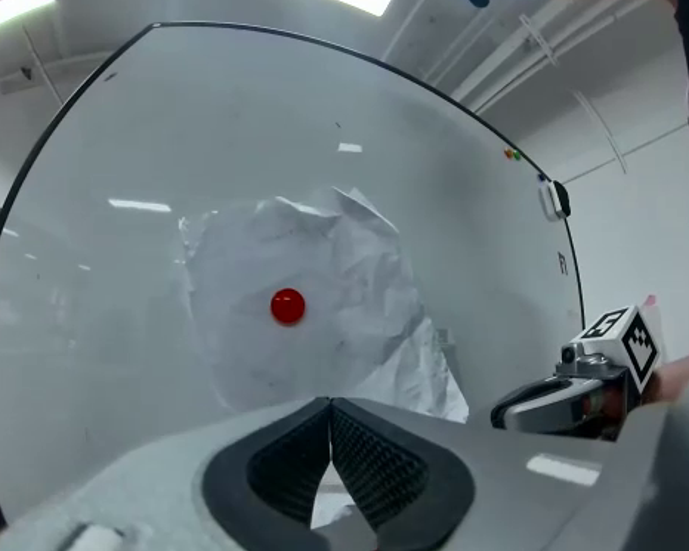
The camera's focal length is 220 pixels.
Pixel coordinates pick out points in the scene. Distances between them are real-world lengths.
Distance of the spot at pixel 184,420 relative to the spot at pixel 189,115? It comes to 13.0 inches.
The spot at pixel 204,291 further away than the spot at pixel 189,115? no
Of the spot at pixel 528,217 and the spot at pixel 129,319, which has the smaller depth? Looks like the spot at pixel 129,319.
